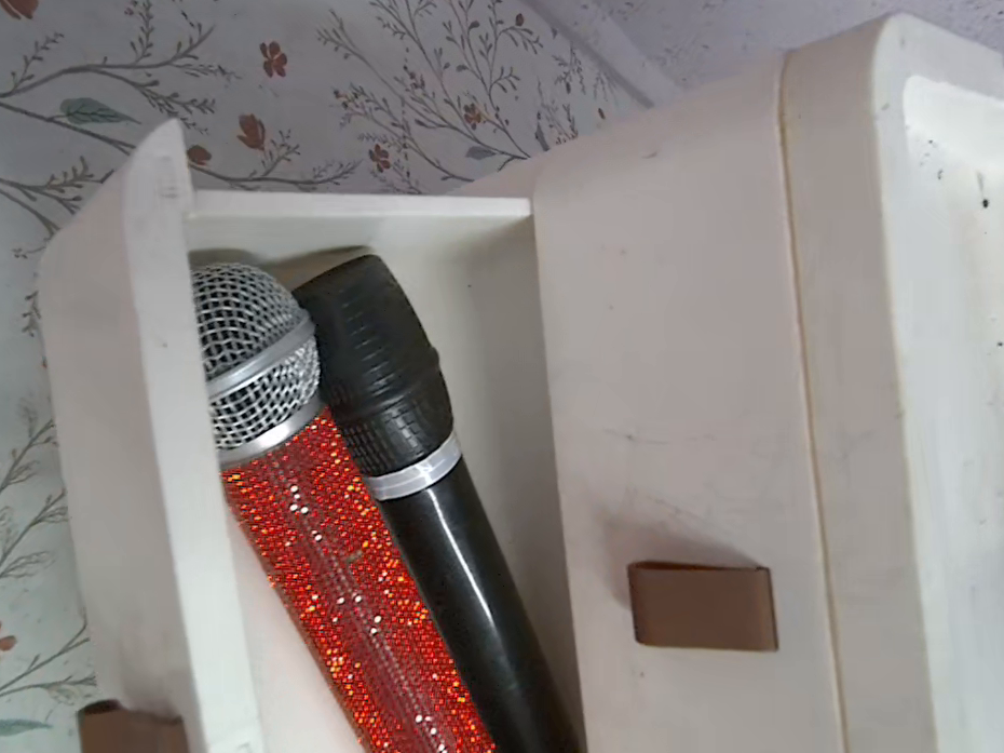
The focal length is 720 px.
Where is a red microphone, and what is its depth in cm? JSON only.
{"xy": [303, 505], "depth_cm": 20.7}
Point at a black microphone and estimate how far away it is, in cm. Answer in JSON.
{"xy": [382, 384], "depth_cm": 21.8}
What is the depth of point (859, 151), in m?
0.17
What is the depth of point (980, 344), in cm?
25.8
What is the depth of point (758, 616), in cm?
18.5
